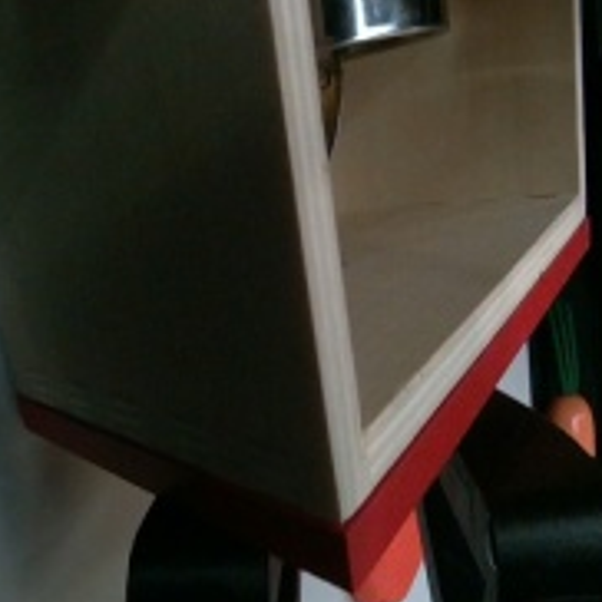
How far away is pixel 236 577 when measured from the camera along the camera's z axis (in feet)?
0.233

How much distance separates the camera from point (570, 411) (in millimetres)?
373

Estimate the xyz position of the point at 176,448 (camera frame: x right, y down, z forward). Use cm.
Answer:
(-1.8, 1.7, 7.8)

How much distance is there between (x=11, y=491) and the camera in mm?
115

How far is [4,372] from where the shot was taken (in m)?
0.113

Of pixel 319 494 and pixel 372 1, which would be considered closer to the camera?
pixel 319 494

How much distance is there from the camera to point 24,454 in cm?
11.7

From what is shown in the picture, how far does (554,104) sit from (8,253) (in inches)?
4.76

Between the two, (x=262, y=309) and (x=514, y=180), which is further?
(x=514, y=180)

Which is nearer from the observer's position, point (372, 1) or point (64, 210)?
point (64, 210)

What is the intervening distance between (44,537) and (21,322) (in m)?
0.041

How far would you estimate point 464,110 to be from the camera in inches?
5.20

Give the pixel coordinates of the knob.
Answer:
[401,540]

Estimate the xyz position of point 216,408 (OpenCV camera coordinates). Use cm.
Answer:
(-1.1, 1.1, 7.1)

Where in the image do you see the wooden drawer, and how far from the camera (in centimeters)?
(461, 193), 13.6 centimeters

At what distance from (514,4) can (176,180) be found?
0.316 feet

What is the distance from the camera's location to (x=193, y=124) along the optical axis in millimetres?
62

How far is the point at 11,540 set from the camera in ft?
0.376
